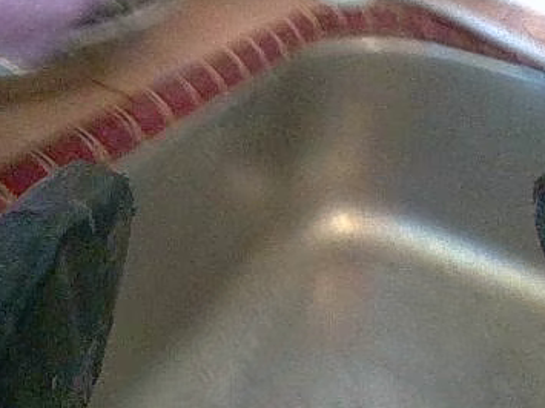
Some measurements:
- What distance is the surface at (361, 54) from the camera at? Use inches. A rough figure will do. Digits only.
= 14
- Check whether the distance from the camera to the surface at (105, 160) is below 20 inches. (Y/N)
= Y
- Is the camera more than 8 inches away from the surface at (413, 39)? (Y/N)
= Y
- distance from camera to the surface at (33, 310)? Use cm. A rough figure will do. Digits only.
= 7
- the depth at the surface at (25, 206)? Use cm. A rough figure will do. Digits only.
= 8
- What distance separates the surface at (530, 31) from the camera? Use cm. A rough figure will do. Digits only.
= 36
